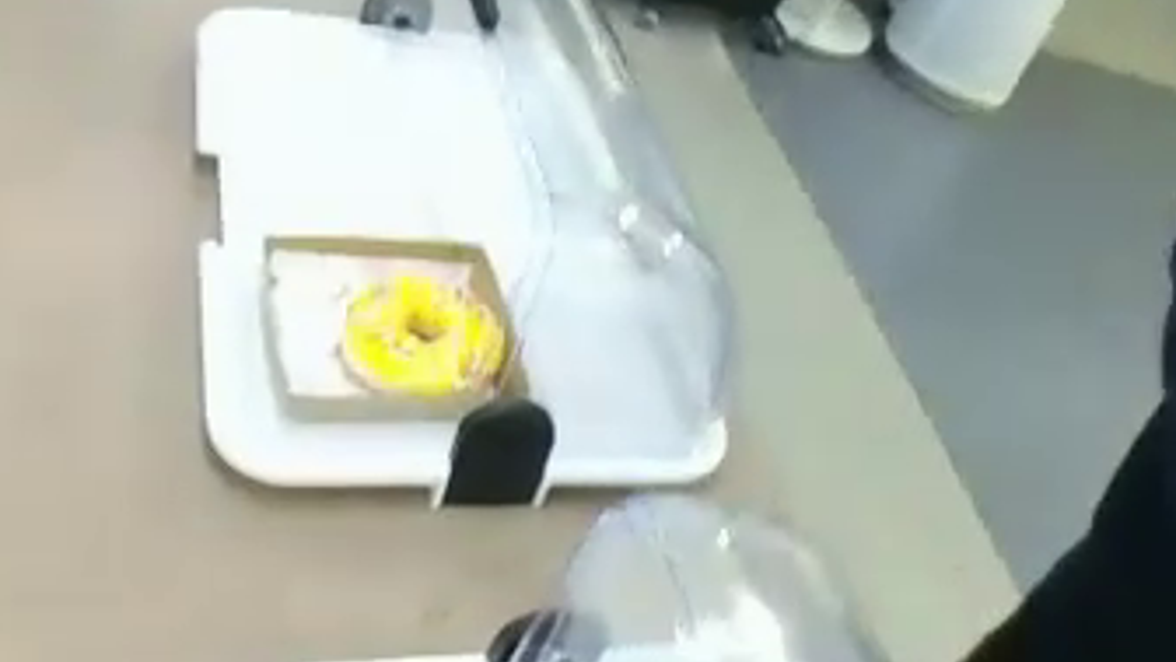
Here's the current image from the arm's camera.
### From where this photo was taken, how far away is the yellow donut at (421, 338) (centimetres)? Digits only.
72.1

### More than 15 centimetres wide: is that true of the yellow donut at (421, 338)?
no

